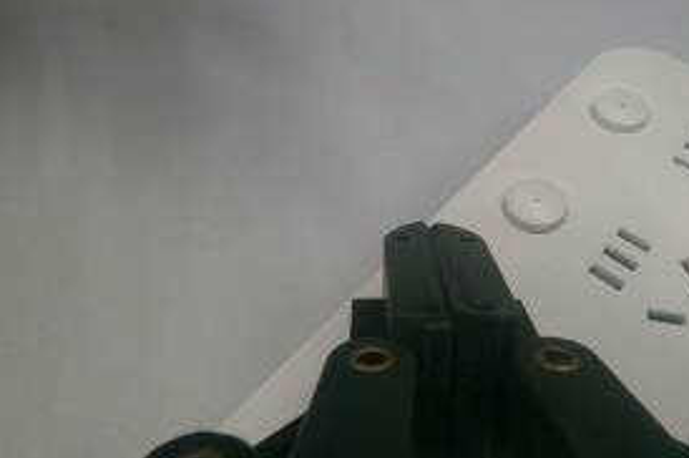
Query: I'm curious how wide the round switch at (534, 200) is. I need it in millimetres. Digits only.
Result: 15
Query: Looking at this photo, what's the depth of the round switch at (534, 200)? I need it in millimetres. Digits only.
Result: 131
